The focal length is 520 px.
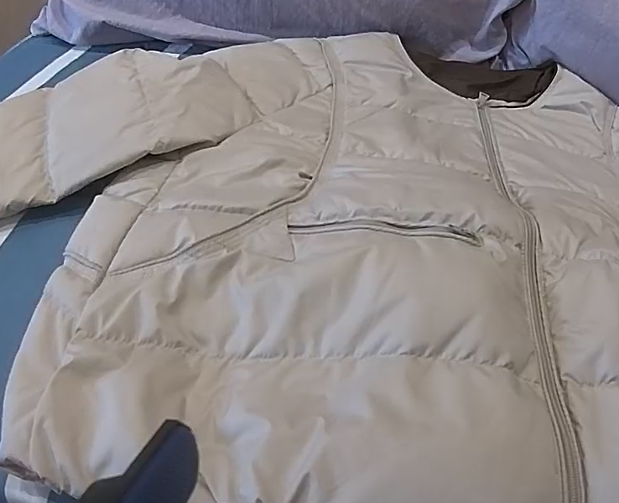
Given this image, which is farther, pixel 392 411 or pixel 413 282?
pixel 413 282

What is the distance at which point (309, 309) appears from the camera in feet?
0.890

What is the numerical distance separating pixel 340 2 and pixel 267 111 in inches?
7.56

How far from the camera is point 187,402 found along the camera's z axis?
0.245m

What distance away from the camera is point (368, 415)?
0.218 metres

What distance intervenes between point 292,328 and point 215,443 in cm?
7.4

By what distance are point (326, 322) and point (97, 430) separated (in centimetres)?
12.9

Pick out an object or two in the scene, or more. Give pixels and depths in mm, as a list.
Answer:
- beige quilted puffer jacket (383, 305): 266 mm

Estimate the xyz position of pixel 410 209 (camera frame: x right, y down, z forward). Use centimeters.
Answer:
(6.4, -2.7, 32.4)

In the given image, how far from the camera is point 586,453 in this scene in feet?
0.709

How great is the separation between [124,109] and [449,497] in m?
0.366

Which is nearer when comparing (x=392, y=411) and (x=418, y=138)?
(x=392, y=411)

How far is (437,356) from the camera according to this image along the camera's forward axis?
0.249 m

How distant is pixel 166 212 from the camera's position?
329 mm

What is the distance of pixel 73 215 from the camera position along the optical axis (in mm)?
367

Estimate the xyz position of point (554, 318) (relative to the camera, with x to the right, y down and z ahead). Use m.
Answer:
(0.147, 0.040, 0.285)

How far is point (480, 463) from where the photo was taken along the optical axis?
0.200 metres

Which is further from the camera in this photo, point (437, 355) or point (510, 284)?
point (510, 284)
